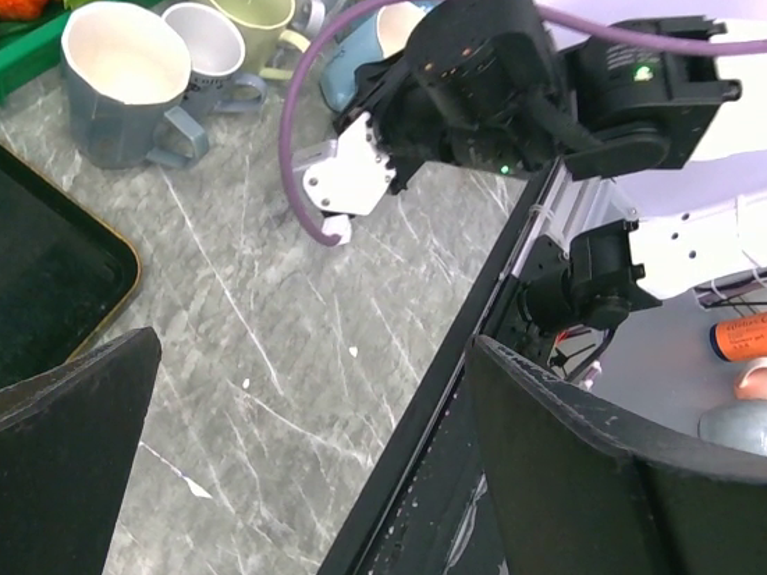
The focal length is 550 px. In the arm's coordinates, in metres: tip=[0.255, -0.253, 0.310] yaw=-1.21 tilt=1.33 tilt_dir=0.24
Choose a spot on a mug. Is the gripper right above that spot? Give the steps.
Mug: pixel (124, 57)
Going straight down, the gripper lands at: (145, 455)
Offset right in the image ≈ -0.068 m
Offset up in the image ≈ 0.259 m
Image right, in the arm's axes = (cos(yaw), sin(yaw)) = (cos(-1.21), sin(-1.21)) = (0.353, -0.936)
Image up, in the arm's axes = (-sin(yaw), cos(yaw)) = (0.936, 0.353)
Move = offset right × image right + offset up × image up = -0.068 × (0.353, -0.936) + 0.259 × (0.936, 0.353) = (0.218, 0.155) m
Goal = tip + move = (0.255, -0.253) + (0.218, 0.155) = (0.473, -0.098) m
Length of the move = √(0.218² + 0.155²) = 0.267 m
Lined up (within 0.02 m)? 0.267 ≥ 0.02, so no
